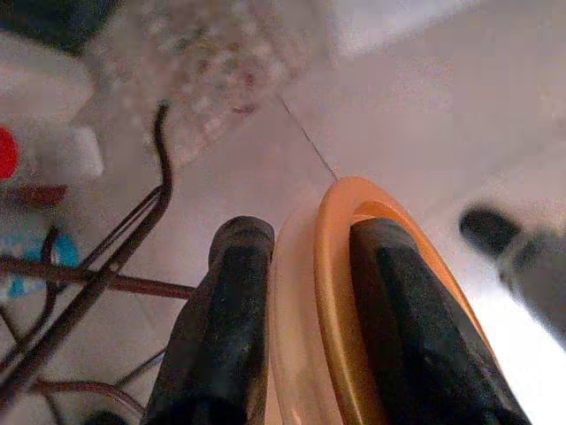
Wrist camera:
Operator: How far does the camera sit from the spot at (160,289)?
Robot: Approximately 487 mm.
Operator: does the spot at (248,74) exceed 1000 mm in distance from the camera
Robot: No.
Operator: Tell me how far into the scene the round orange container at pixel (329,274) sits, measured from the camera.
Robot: Approximately 73 mm.
